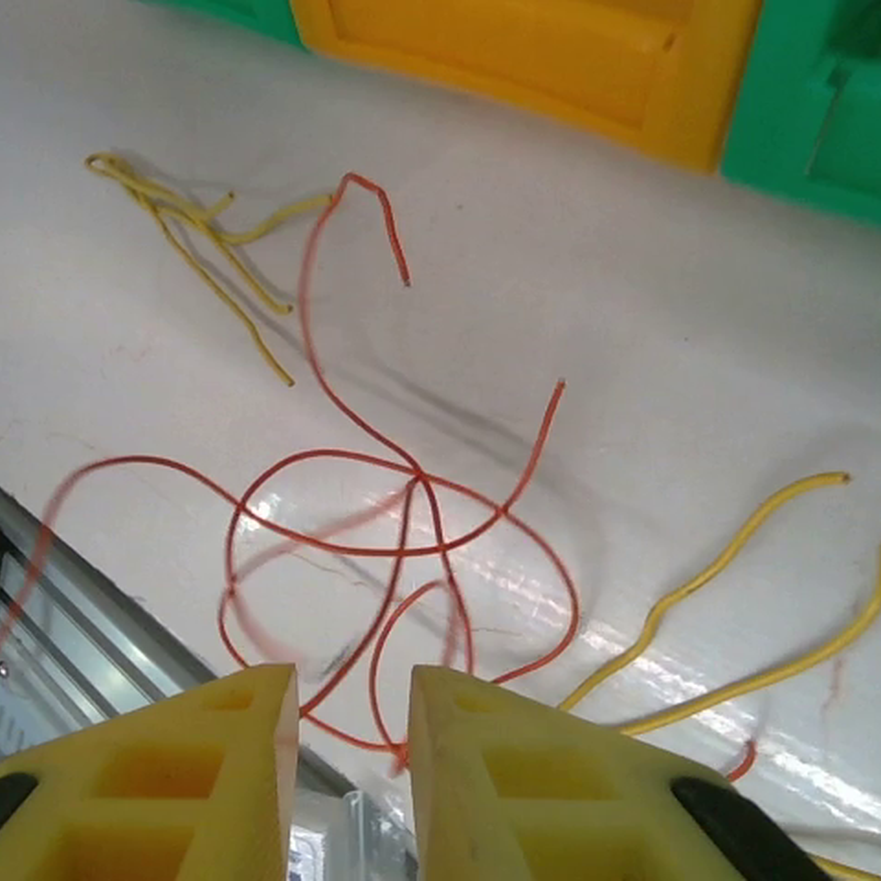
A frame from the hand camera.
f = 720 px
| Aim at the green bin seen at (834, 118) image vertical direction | up |
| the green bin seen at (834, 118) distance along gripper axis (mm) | 67 |
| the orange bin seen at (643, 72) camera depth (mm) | 143 |
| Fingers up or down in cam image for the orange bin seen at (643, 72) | up |
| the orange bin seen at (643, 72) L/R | right |
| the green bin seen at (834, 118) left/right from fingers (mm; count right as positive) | 83 |
